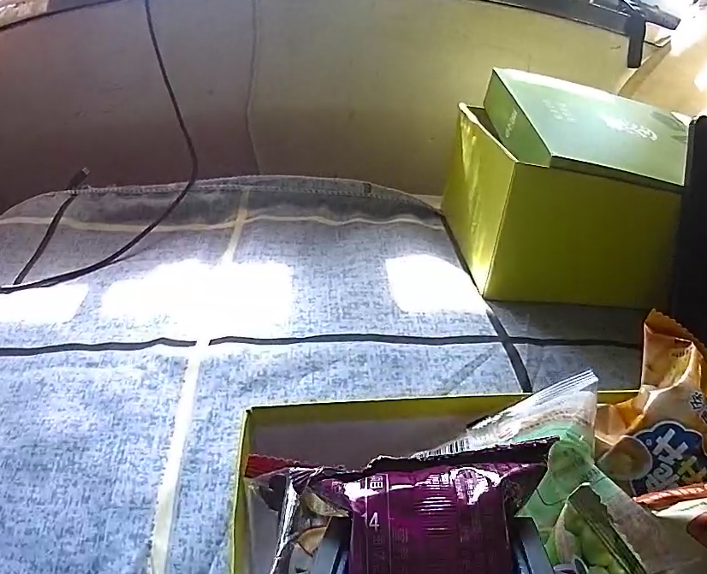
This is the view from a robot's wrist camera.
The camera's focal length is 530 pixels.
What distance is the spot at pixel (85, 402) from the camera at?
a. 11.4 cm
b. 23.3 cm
b.
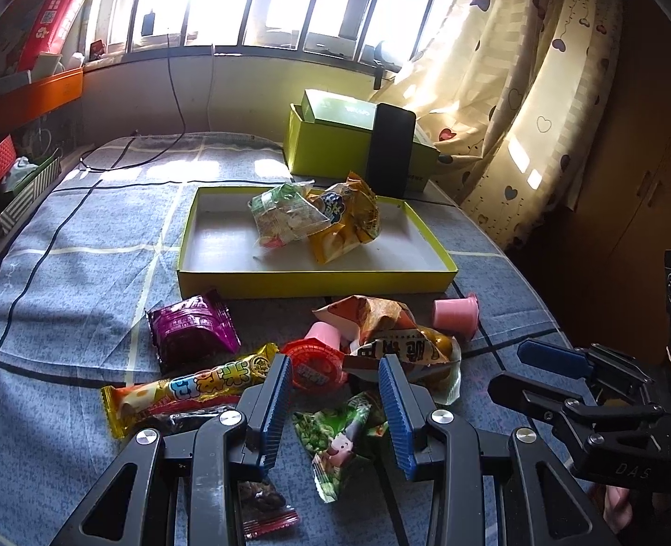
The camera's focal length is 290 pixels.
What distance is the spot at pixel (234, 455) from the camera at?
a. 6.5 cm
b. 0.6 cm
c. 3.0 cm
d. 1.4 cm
a.
